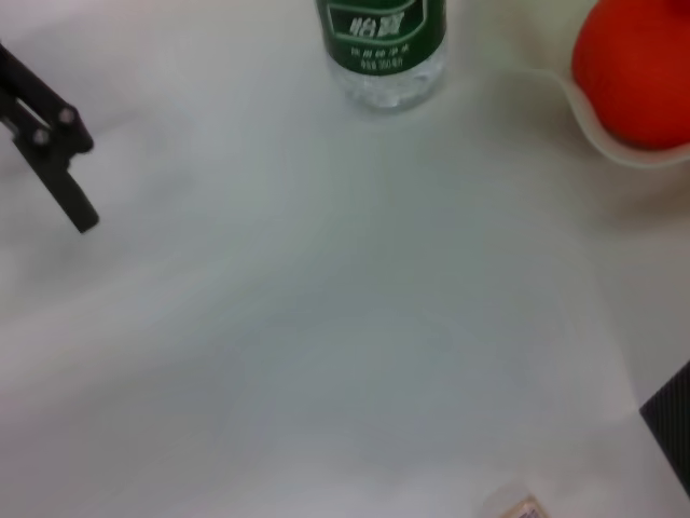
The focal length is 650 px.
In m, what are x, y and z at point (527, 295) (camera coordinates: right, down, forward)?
(0.075, 0.015, 0.279)

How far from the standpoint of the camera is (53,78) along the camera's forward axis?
1.238 feet

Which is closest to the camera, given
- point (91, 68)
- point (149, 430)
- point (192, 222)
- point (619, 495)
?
point (619, 495)

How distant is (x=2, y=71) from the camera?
0.264m

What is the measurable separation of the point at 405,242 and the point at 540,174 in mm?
71

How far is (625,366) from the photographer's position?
26.0 cm

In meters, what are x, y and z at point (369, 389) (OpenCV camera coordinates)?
(0.007, 0.053, 0.270)

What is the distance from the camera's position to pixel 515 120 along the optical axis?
321 mm

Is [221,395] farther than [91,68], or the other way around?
[91,68]

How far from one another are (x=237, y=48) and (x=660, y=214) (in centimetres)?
23.7

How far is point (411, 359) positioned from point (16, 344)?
18.0 cm

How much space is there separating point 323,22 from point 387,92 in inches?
1.91

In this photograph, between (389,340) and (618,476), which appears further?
(389,340)

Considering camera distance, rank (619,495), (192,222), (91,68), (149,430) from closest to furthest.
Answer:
(619,495) → (149,430) → (192,222) → (91,68)

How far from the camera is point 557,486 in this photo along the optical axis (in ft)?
0.800

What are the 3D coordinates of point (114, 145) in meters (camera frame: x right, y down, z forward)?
(-0.126, -0.061, 0.348)

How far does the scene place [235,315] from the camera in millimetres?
293

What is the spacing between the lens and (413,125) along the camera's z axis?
32.8 centimetres

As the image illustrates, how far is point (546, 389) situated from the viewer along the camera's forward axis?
0.855 feet

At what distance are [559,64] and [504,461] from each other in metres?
0.196

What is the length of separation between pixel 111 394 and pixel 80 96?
178 mm

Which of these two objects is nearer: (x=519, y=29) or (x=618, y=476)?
(x=618, y=476)

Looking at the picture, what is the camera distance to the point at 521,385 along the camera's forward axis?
0.262 m
